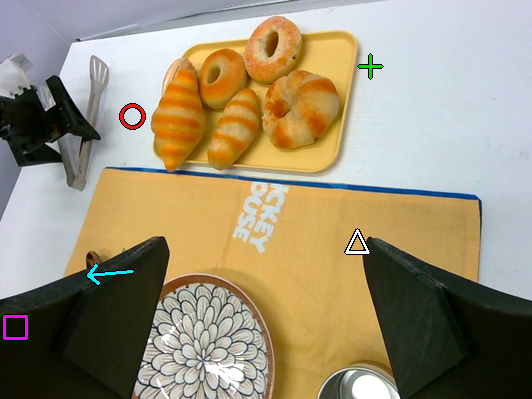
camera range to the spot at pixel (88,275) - 96 mm
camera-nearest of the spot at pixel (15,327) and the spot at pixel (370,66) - the spot at pixel (15,327)
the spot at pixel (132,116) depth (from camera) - 594 mm
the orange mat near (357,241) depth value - 379 mm
